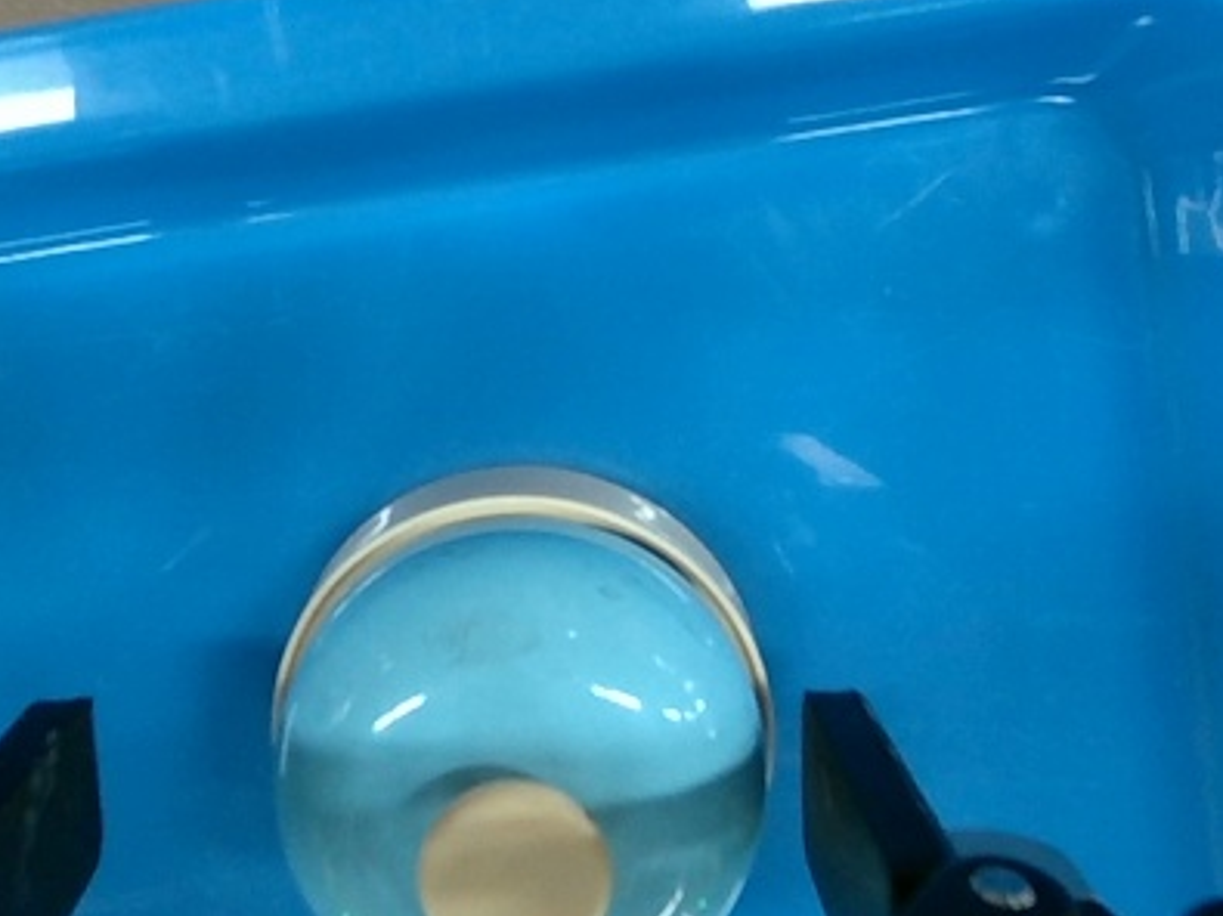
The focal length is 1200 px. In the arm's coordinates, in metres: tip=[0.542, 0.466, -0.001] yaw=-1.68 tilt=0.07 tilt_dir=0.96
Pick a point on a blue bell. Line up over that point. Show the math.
Blue bell: at (527, 722)
Going straight down, the gripper lands at: (448, 716)
Error right in the picture ≈ 0.012 m
Error up in the picture ≈ 0.014 m
Picture right, in the arm's axes = (cos(yaw), sin(yaw)) = (cos(-1.68), sin(-1.68)) = (-0.109, -0.994)
Picture up, in the arm's axes = (-sin(yaw), cos(yaw)) = (0.994, -0.109)
Move = error right × picture right + error up × picture up = 0.012 × (-0.109, -0.994) + 0.014 × (0.994, -0.109) = (0.013, -0.013) m
Goal = tip + move = (0.542, 0.466) + (0.013, -0.013) = (0.555, 0.453) m
Distance to move = √(0.013² + (-0.013)²) = 0.018 m
Already lined up (within 0.02 m)? 0.018 < 0.02, so yes
